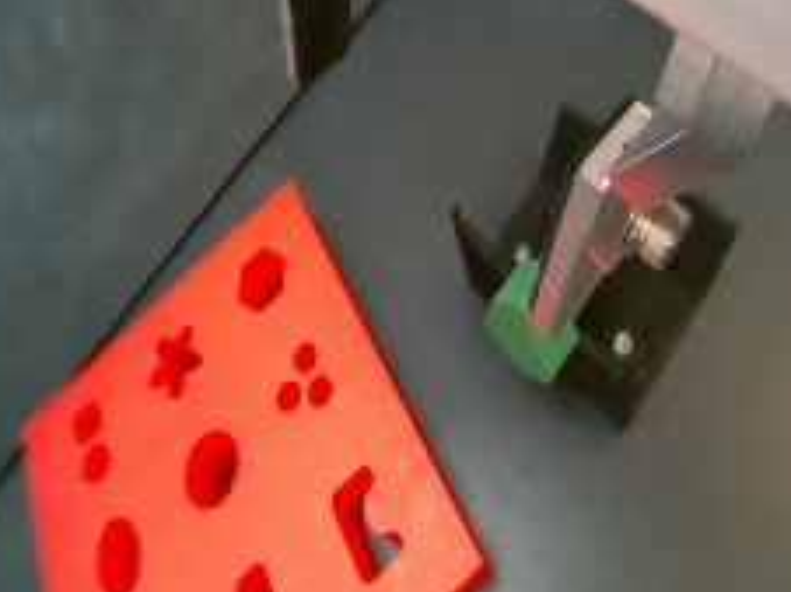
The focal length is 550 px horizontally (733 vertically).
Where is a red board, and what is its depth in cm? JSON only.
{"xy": [239, 506], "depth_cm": 31.8}
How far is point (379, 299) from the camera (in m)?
0.40
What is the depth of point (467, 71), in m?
0.44
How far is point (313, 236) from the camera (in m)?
0.37
